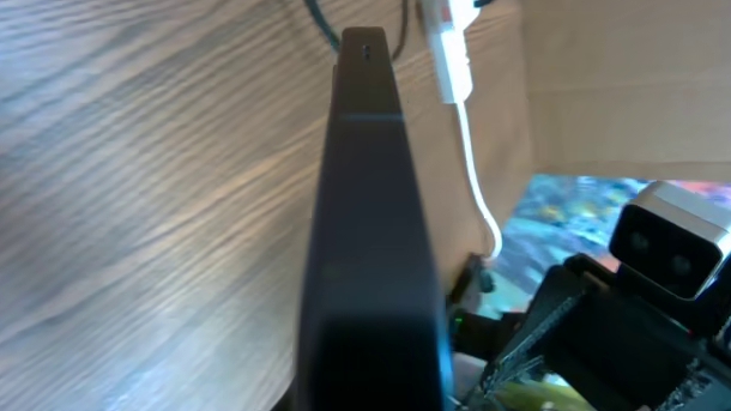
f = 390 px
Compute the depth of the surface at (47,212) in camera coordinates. 8.6in
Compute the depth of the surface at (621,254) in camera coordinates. 7.9in
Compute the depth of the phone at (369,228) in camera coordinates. 2.1in
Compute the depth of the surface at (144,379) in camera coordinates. 10.6in
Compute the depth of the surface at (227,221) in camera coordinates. 12.2in
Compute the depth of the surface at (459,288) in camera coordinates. 25.5in
